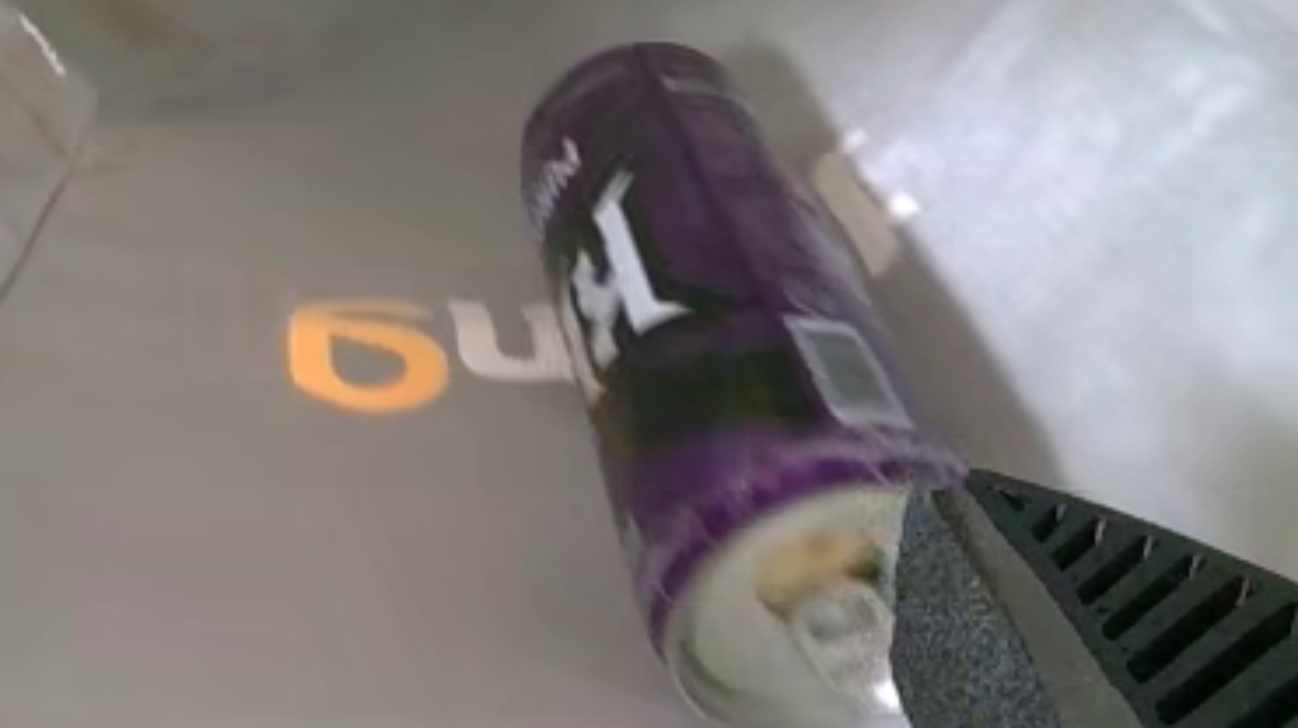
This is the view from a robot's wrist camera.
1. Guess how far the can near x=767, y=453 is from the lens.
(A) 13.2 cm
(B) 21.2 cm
B
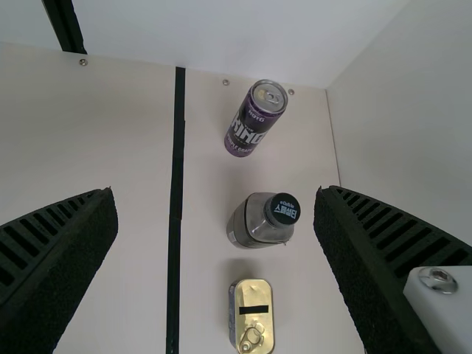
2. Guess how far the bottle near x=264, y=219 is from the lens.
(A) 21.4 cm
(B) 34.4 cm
B
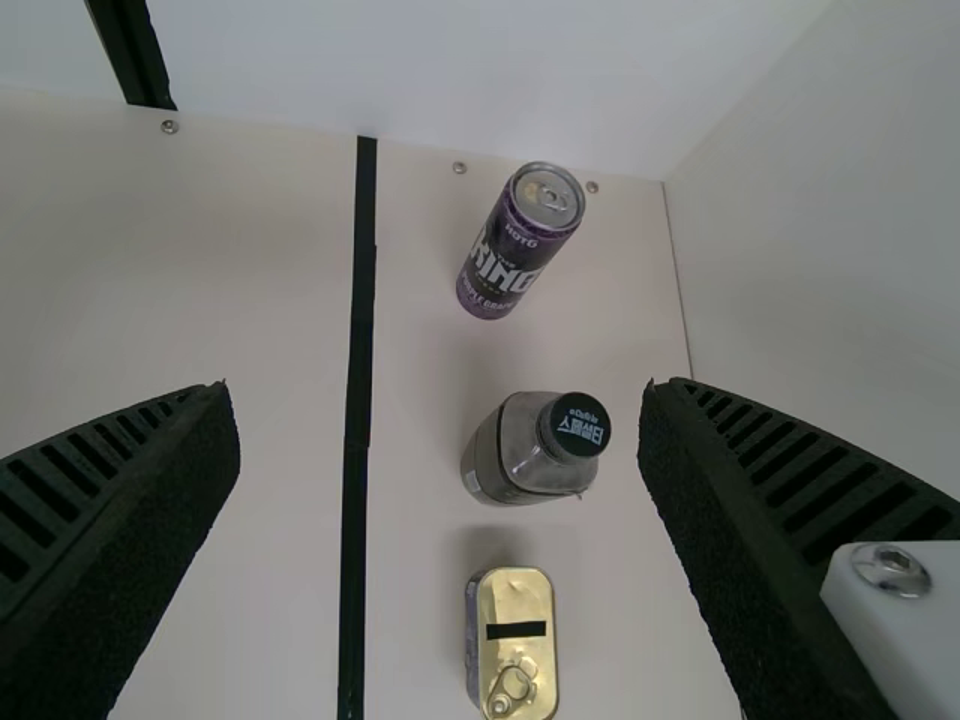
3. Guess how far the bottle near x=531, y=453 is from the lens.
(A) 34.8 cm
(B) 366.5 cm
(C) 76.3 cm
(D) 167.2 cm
A
